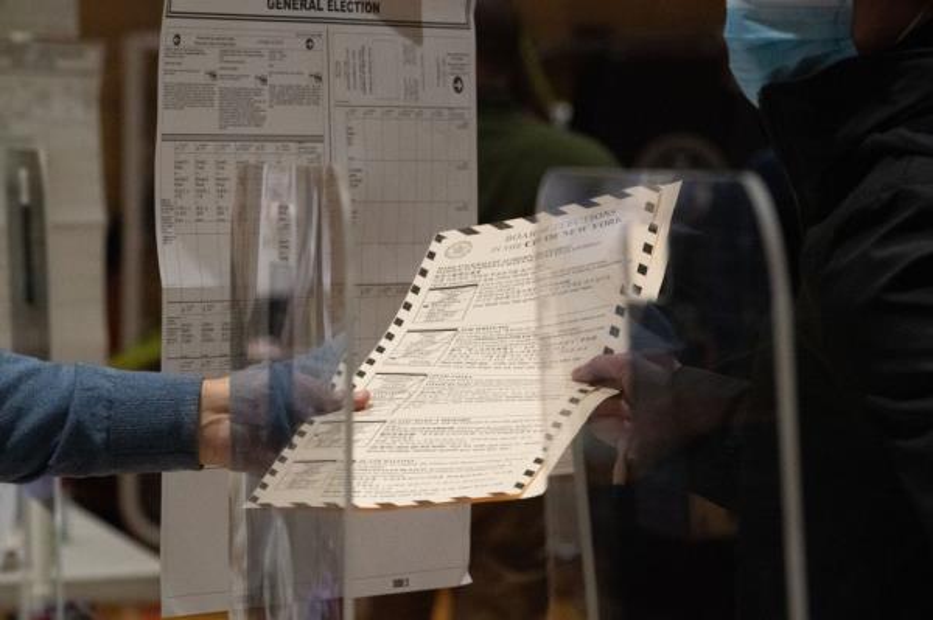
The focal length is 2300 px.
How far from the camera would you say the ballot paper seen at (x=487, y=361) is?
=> 214.7 cm.
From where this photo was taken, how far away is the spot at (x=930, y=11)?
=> 211.6 cm.
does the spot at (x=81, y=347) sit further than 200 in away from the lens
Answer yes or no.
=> No.
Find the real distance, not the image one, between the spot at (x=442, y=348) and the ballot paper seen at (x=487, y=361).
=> 5.3 cm.
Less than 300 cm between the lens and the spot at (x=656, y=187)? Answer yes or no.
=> Yes.
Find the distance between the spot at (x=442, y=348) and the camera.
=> 217.7 cm.
